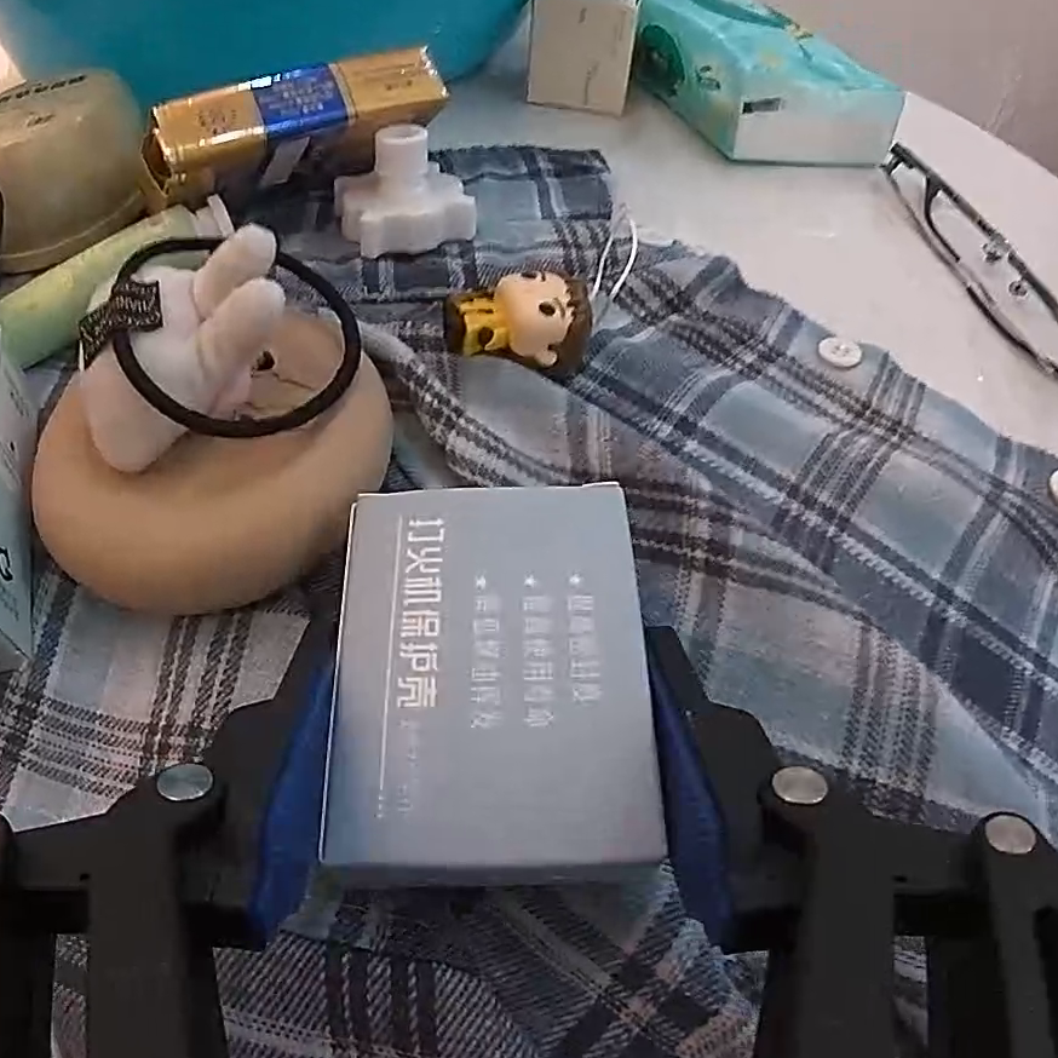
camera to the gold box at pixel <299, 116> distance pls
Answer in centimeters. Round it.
18 cm
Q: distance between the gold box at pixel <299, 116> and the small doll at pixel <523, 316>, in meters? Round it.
0.08 m
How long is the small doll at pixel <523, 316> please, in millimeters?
35 mm
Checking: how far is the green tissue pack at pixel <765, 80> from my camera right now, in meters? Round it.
0.24 m
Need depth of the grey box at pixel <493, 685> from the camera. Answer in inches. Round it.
4 in
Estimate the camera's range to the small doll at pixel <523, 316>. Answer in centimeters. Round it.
17 cm
